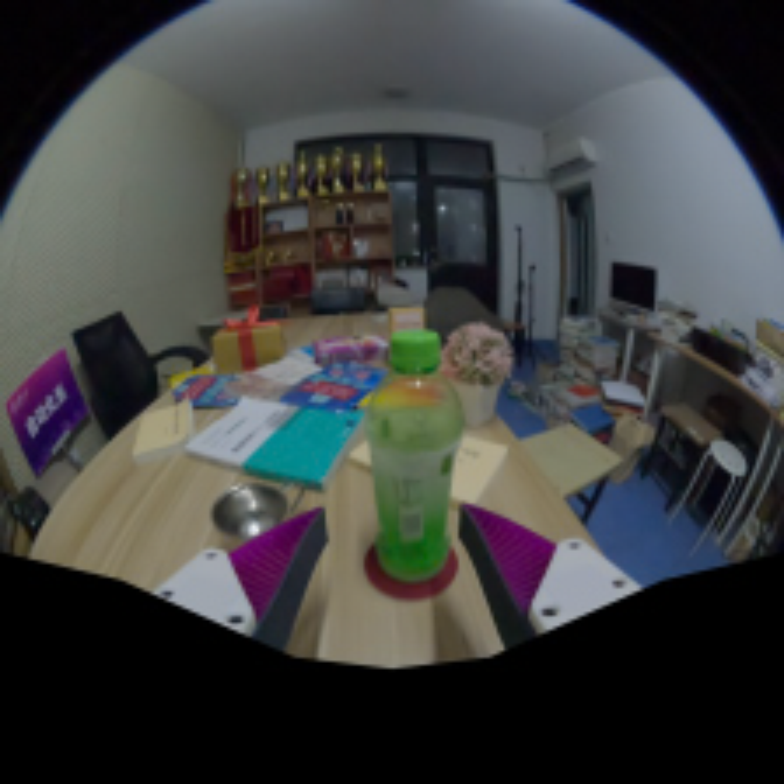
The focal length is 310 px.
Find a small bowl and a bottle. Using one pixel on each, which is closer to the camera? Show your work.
Small bowl: at (243, 512), depth ≈ 26.2 cm
Bottle: at (414, 421), depth ≈ 17.6 cm
Depths: 17.6 < 26.2
Closer to the camera: bottle
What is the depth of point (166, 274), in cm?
175.7
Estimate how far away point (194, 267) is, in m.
2.161
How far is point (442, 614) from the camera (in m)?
0.206
